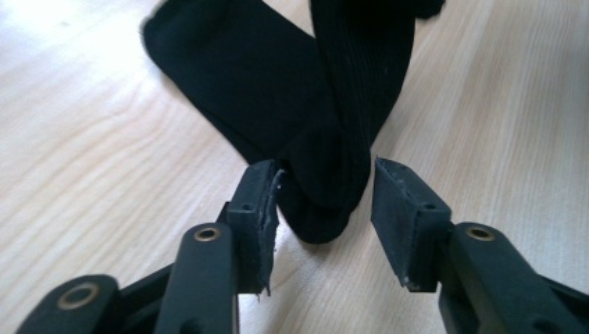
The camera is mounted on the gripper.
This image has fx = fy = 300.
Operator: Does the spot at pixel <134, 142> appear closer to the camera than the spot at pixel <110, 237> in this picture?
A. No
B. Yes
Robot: A.
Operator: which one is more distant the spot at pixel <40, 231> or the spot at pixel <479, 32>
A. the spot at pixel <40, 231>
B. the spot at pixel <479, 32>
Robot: B.
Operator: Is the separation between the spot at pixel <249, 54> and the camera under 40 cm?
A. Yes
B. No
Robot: A.
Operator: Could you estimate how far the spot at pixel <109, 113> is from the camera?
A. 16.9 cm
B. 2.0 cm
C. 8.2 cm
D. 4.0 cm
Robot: A.
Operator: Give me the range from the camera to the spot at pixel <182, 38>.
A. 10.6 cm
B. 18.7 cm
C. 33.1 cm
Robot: B.
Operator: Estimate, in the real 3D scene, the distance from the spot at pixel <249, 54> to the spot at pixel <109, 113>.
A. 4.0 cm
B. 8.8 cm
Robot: B.
